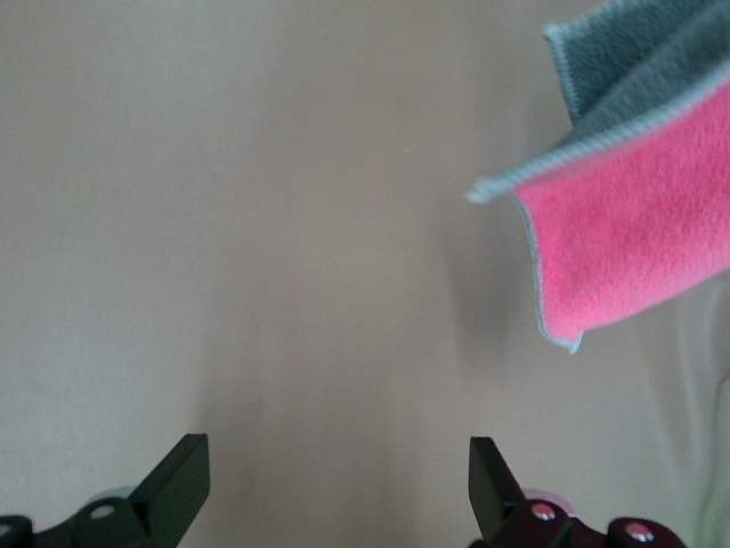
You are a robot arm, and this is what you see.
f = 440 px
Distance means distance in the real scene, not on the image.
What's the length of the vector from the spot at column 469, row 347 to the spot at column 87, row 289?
approx. 30.4 cm
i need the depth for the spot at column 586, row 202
approx. 23.6 cm
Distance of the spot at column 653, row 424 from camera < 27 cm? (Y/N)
N
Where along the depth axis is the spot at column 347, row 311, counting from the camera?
approx. 36.4 cm
